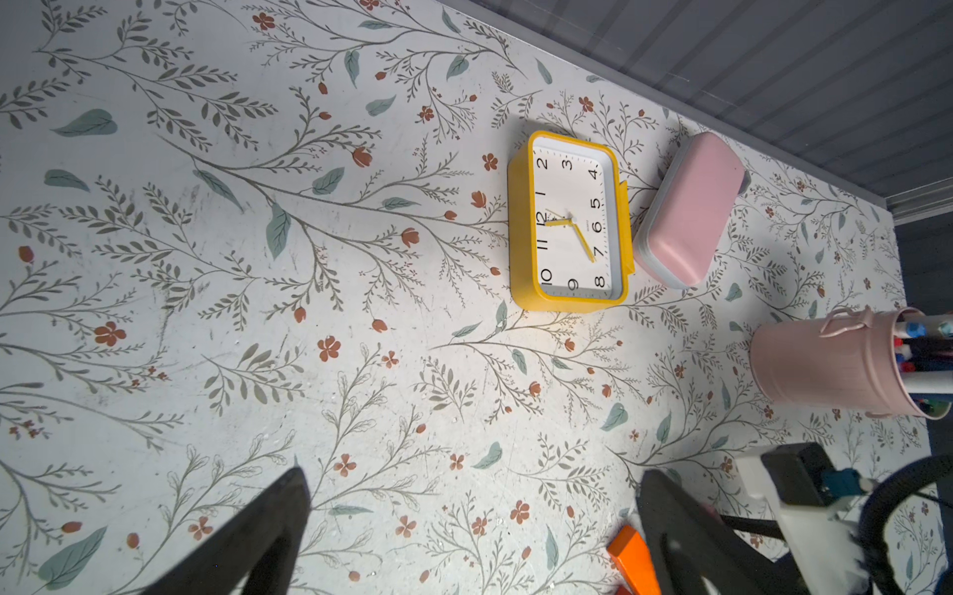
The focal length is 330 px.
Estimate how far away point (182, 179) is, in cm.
23.5
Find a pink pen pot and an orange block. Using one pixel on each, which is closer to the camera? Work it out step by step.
Pink pen pot: pixel (825, 362), depth ~ 32.5 cm
Orange block: pixel (627, 550), depth ~ 28.4 cm
Compare the depths: 28.4 < 32.5
Closer: orange block
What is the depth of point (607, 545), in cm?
29.3
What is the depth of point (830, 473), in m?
0.225
